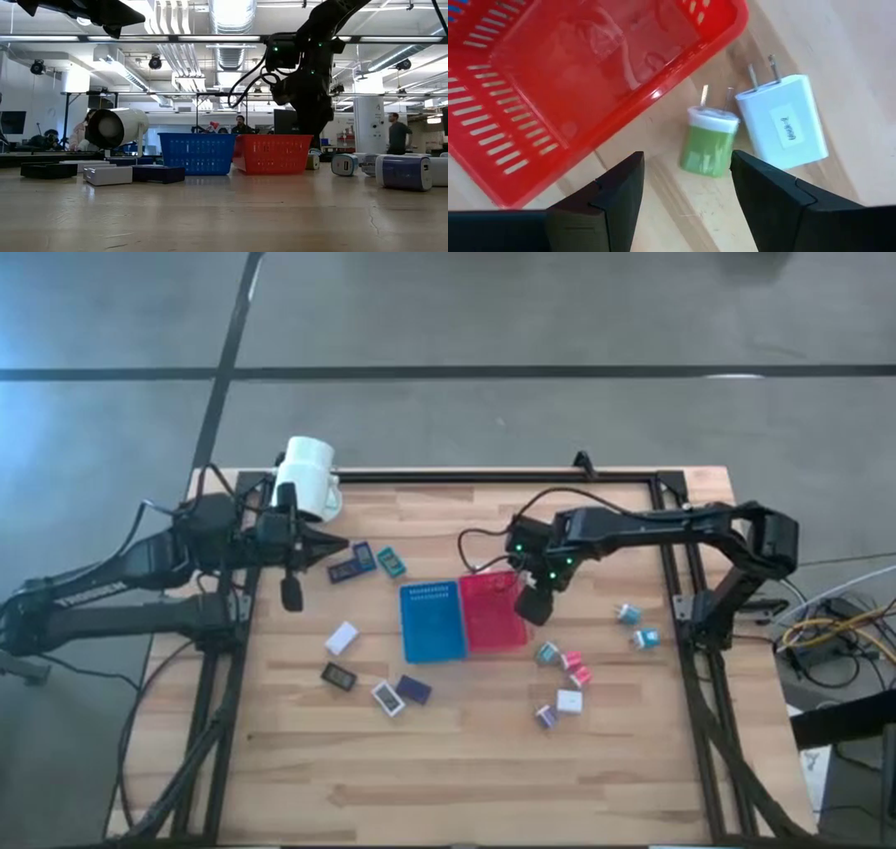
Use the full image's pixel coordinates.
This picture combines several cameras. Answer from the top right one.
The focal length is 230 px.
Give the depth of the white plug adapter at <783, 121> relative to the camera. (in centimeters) ~12.7 centimeters.
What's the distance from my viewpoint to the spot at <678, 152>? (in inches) ~6.4 inches.
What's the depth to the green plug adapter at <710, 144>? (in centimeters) ~13.4 centimeters.
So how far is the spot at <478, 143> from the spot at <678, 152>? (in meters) ~0.123 meters.
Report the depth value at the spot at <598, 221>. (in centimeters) ~5.4 centimeters.
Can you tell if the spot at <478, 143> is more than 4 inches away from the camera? Yes.
